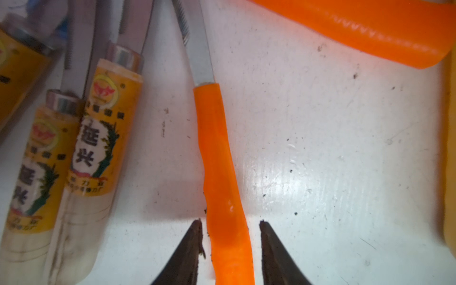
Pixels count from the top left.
<question>Compute the distance from the fingertips to the orange-handled sickle at (383, 31). Measure in cm.</question>
<answer>14.2 cm</answer>
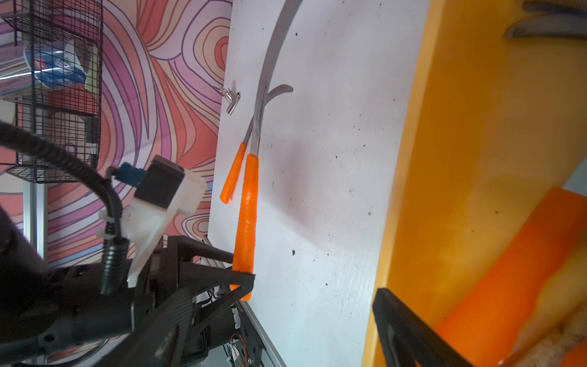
<question>Compute the distance from the fingertips to the orange-handled sickle at (284, 88). Measure in cm.</question>
<answer>31.7 cm</answer>
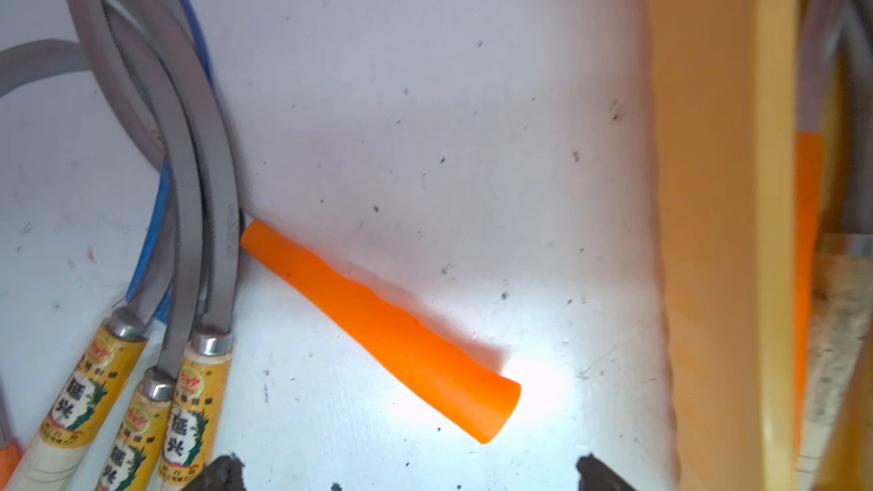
<question>Compute the distance from the fingertips to the orange-handled sickle at (470, 393). Measure in cm.</question>
<answer>6.5 cm</answer>
